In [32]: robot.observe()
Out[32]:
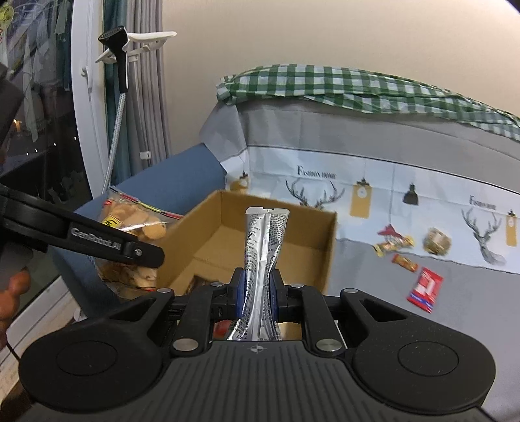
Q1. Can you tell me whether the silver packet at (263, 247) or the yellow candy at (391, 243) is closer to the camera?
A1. silver packet

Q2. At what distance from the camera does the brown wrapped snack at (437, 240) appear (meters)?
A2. 0.506

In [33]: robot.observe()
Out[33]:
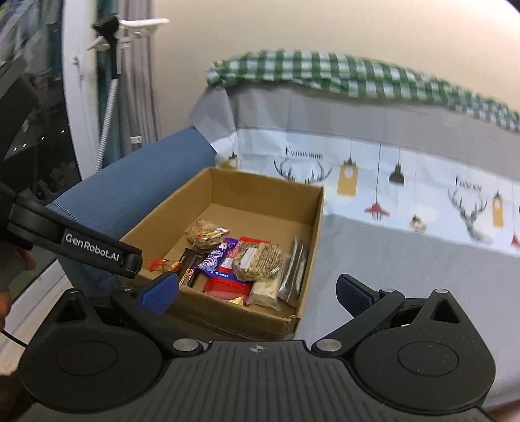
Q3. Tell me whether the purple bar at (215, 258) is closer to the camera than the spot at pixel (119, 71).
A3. Yep.

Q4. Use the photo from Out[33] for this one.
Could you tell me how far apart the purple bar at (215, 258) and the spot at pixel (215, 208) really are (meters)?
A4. 0.191

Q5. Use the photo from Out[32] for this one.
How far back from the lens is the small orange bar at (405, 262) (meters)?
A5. 0.478

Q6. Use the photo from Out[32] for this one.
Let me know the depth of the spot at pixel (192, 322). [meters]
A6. 0.068

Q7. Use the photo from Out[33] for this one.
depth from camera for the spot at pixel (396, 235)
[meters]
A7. 0.525

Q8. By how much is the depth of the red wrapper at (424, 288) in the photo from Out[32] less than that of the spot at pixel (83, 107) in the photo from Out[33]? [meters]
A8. 0.396

